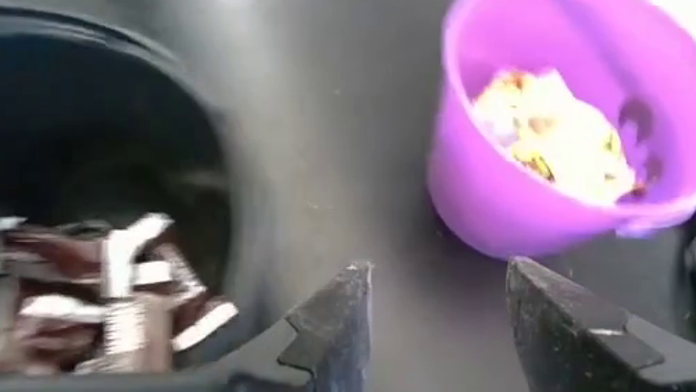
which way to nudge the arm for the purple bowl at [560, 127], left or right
right
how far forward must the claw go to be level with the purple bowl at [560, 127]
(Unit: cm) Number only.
14.3
